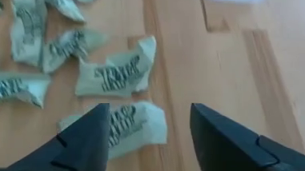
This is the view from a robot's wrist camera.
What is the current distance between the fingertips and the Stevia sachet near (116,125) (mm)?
45 mm
